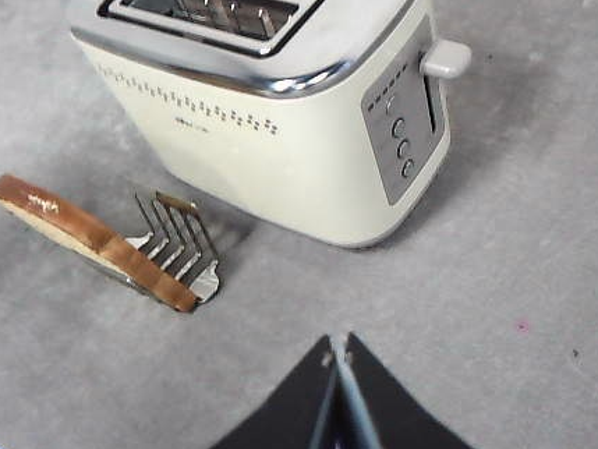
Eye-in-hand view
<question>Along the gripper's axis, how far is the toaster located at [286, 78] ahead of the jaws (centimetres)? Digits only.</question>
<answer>25.1</answer>
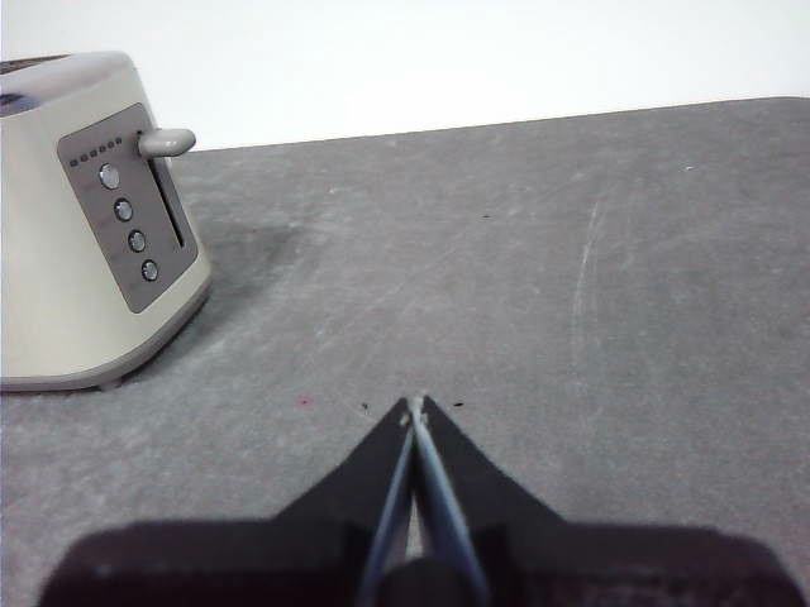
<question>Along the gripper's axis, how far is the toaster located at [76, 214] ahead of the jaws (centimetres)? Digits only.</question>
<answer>20.4</answer>
